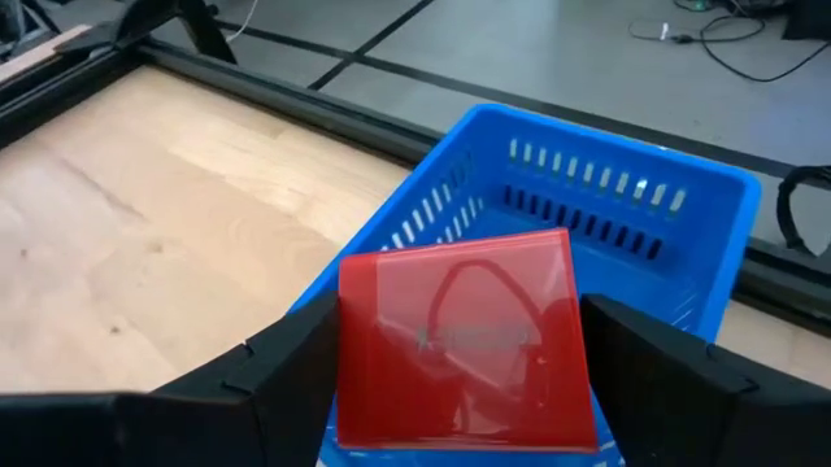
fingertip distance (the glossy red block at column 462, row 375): 1.0 in
